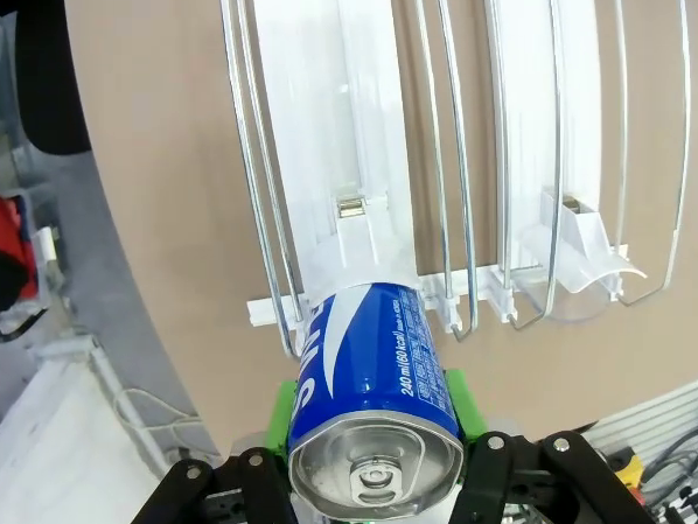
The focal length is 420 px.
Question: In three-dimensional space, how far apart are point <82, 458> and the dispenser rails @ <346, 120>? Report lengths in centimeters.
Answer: 144.5 cm

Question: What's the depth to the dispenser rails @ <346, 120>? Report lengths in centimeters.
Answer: 20.0 cm

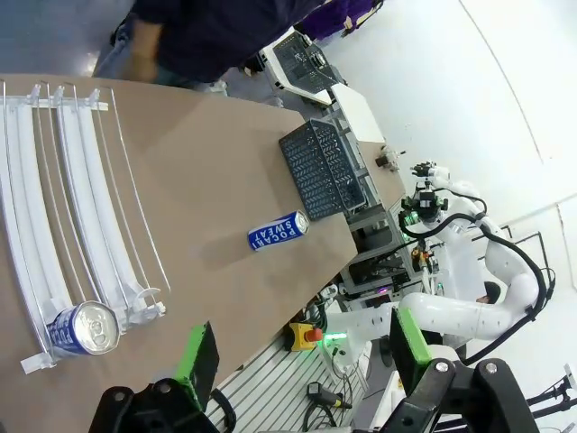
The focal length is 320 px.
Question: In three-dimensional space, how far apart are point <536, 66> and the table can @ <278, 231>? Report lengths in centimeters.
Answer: 441.5 cm

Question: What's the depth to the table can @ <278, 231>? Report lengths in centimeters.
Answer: 68.5 cm

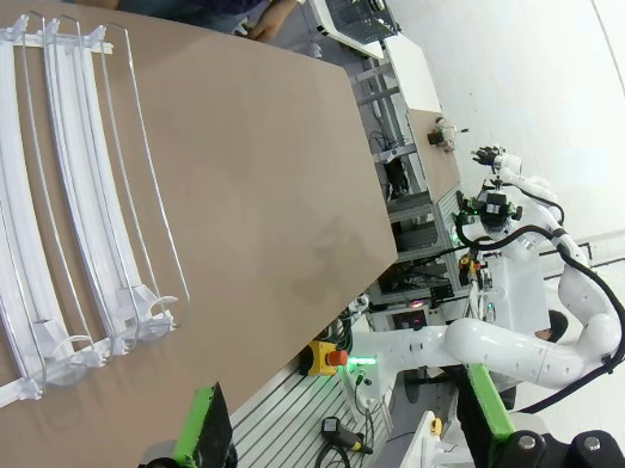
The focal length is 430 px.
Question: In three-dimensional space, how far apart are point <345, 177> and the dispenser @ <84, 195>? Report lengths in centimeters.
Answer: 73.0 cm

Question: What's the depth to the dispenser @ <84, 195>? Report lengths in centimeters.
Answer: 43.9 cm

